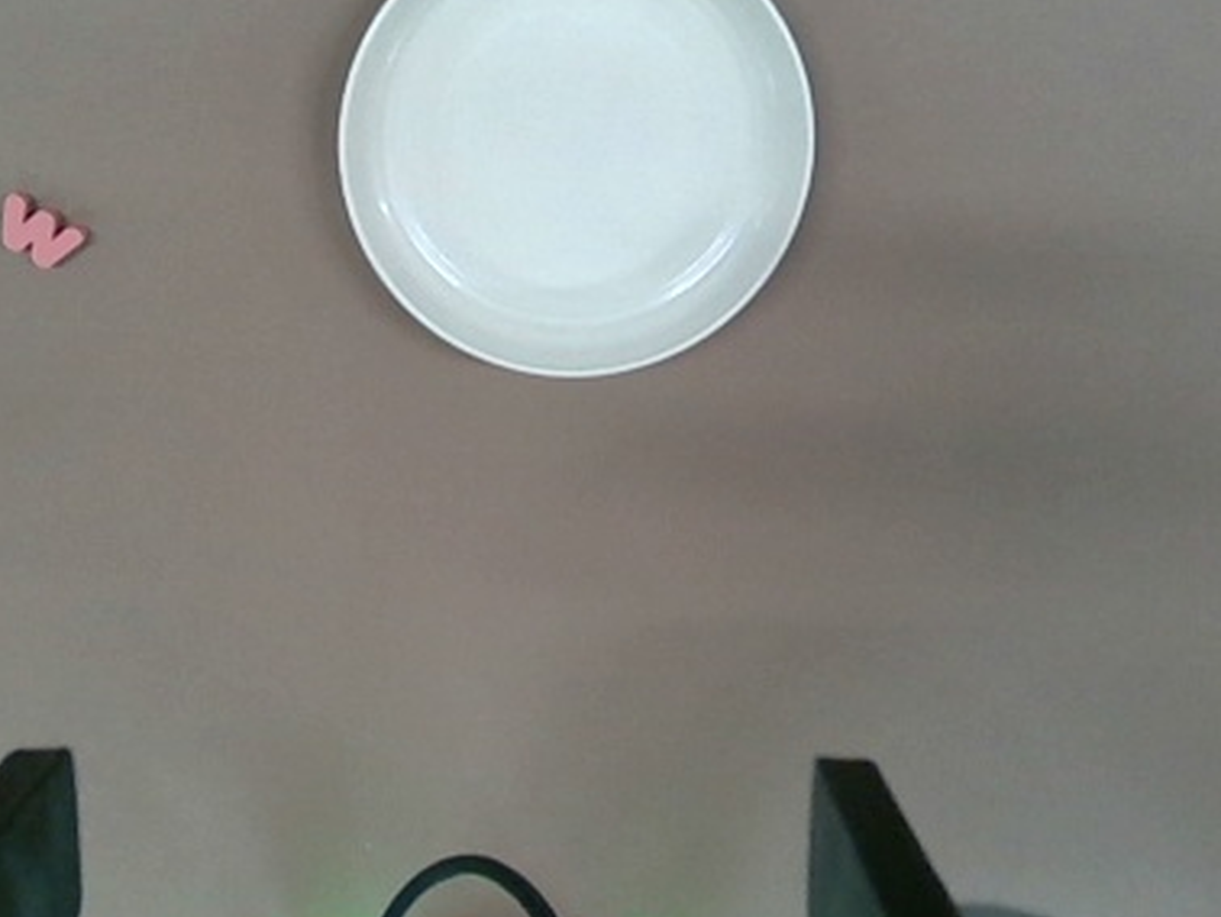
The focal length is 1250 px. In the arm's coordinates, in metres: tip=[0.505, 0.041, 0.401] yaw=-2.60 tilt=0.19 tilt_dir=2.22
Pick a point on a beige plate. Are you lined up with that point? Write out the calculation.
Beige plate: pixel (579, 140)
Where the gripper would land: (483, 193)
Gap right in the image: about 0.043 m
Gap up in the image: about 0.022 m
Image right, in the arm's axes = (cos(yaw), sin(yaw)) = (cos(-2.60), sin(-2.60)) = (-0.857, -0.516)
Image up, in the arm's axes = (-sin(yaw), cos(yaw)) = (0.516, -0.857)
Move = gap right * image right + gap up * image up = 0.043 * (-0.857, -0.516) + 0.022 * (0.516, -0.857) = (-0.025, -0.041) m
Goal = tip + move = (0.505, 0.041) + (-0.025, -0.041) = (0.480, 0.000) m
Distance to move = sqrt((-0.025)^2 + (-0.041)^2) = 0.048 m
Lined up (within 0.02 m)? 0.048 >= 0.02, so no
